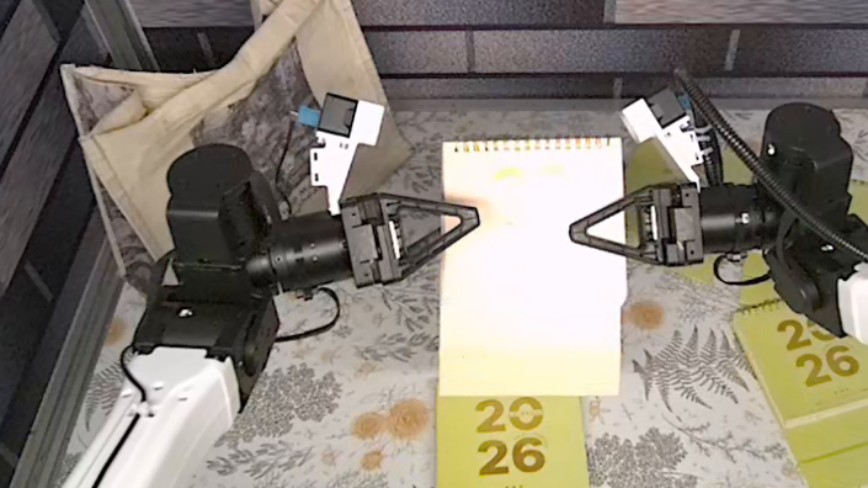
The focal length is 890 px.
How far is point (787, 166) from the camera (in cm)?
68.3
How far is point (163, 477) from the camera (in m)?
0.499
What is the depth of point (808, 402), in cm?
95.0
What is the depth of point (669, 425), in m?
0.942
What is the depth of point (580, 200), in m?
0.746
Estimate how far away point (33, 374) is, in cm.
98.5
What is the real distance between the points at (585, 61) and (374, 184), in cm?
33.3
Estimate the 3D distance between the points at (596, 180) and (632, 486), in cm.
35.3
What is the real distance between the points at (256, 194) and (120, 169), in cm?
28.8
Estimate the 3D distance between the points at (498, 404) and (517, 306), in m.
0.233
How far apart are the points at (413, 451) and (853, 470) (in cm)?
45.3
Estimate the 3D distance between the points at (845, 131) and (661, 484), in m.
0.566
